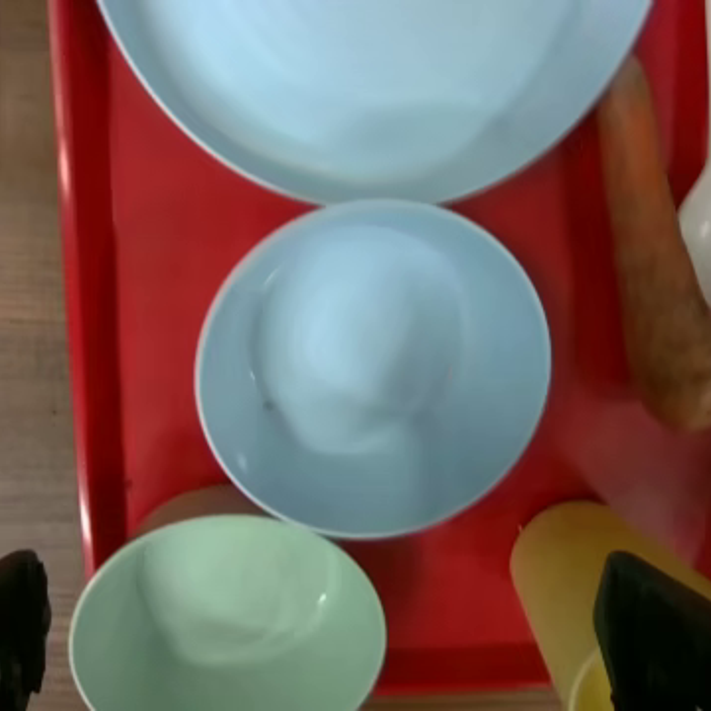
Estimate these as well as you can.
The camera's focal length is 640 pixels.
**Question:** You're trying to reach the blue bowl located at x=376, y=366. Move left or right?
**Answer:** right

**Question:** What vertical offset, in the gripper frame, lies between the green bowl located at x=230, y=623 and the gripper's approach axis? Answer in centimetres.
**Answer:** 16.4 centimetres down

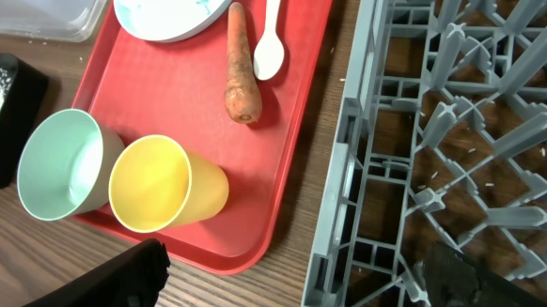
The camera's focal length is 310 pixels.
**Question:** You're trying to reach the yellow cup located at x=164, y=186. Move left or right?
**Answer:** left

